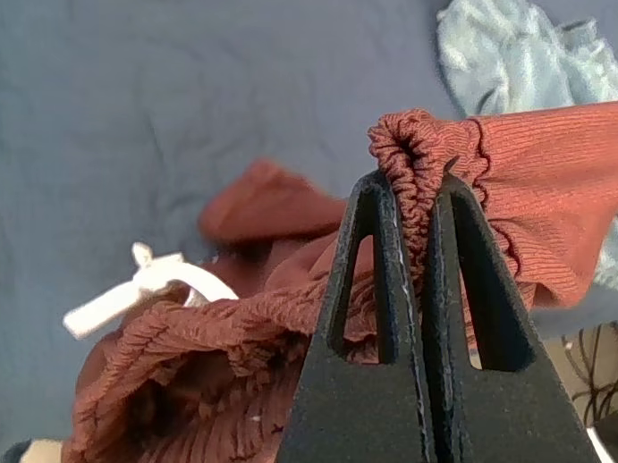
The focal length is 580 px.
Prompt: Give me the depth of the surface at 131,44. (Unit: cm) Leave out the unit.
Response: 68.1

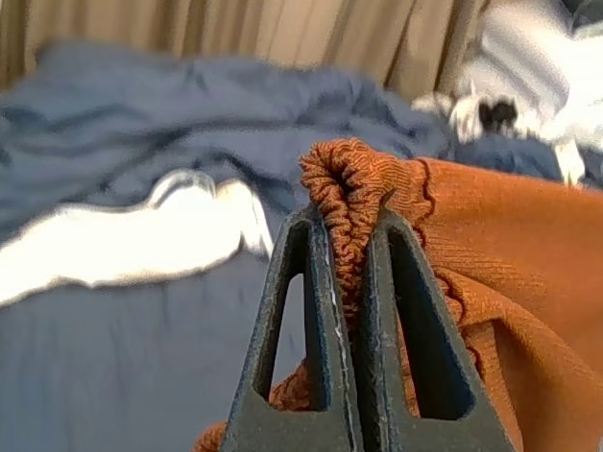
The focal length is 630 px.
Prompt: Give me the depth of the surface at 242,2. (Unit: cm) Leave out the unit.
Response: 211.5

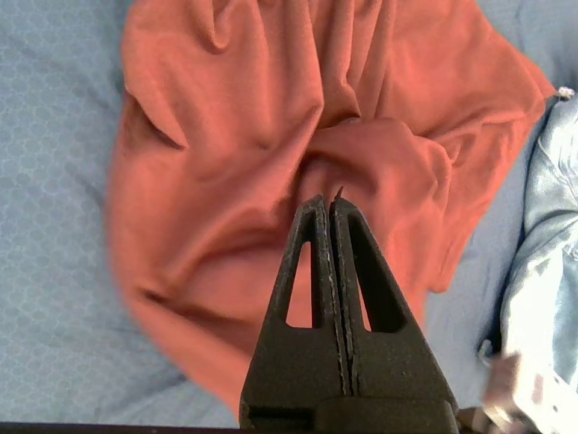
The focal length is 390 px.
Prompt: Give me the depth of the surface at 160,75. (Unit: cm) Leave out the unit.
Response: 21.3

